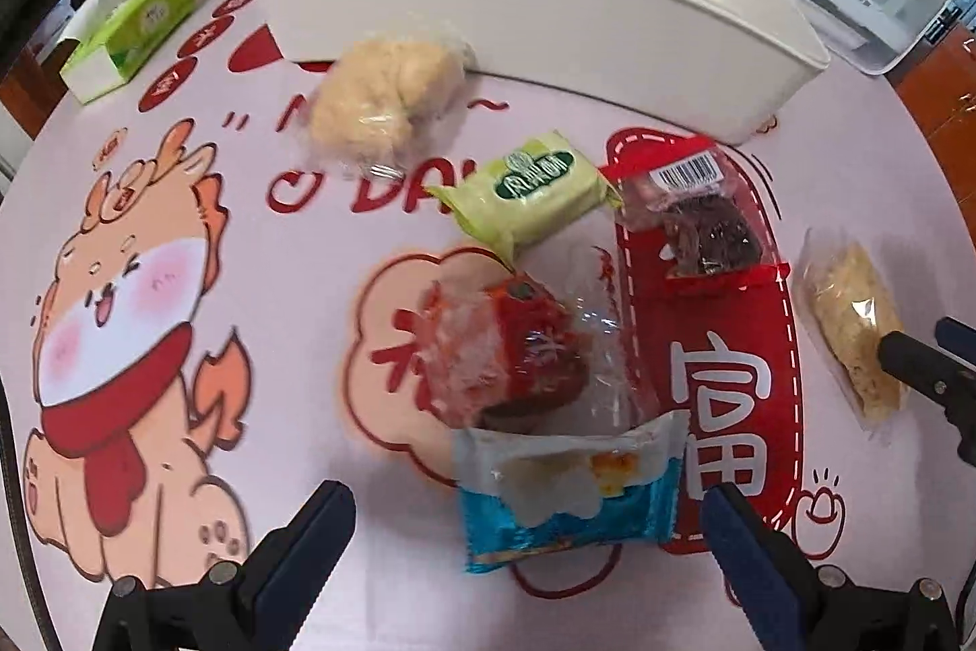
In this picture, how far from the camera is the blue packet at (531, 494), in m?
about 0.120 m
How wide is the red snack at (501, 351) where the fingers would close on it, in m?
about 0.052 m
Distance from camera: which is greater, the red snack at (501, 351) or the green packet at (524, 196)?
the green packet
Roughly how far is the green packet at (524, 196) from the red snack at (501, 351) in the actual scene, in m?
about 0.070 m
